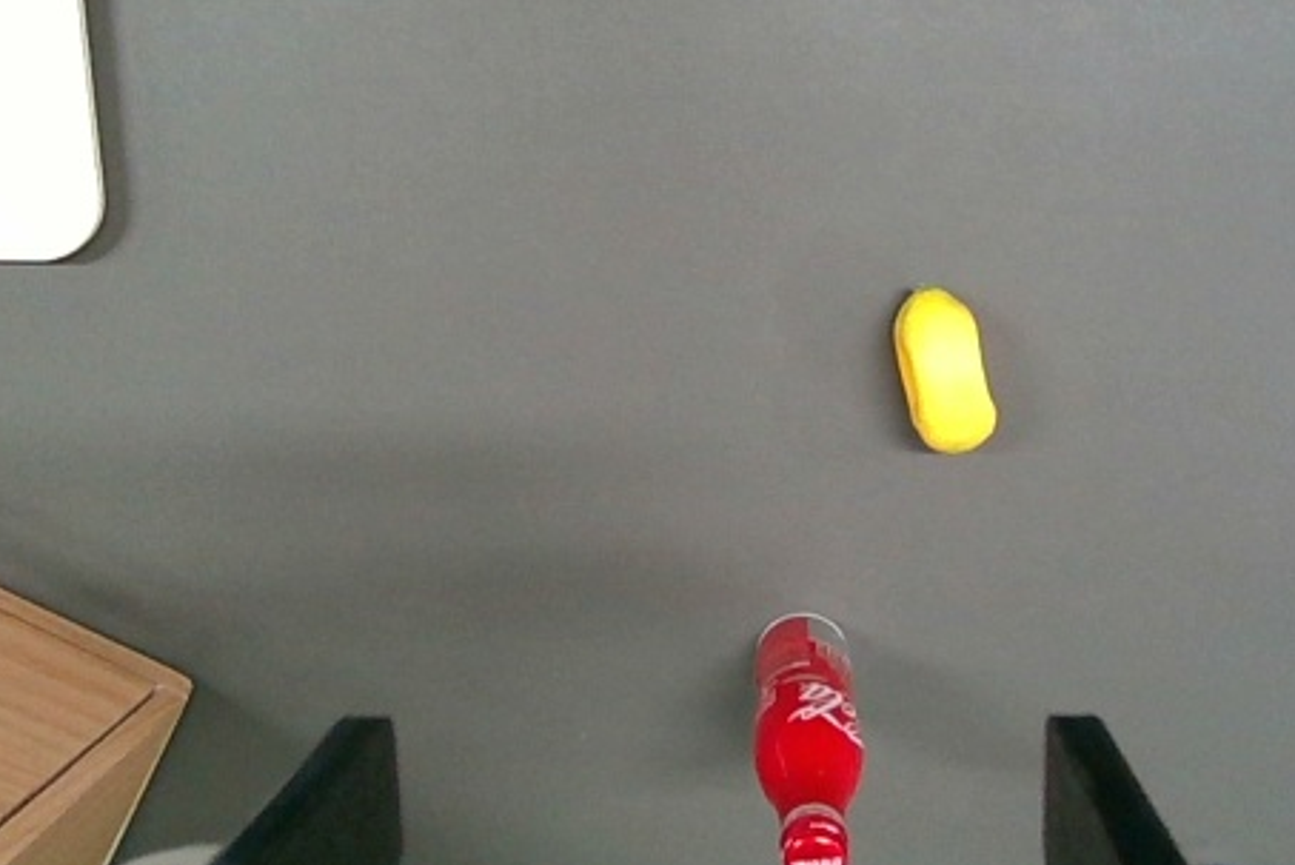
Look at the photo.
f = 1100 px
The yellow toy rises 0.044 m from the table.
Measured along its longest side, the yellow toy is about 0.087 m.
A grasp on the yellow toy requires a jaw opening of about 0.041 m.
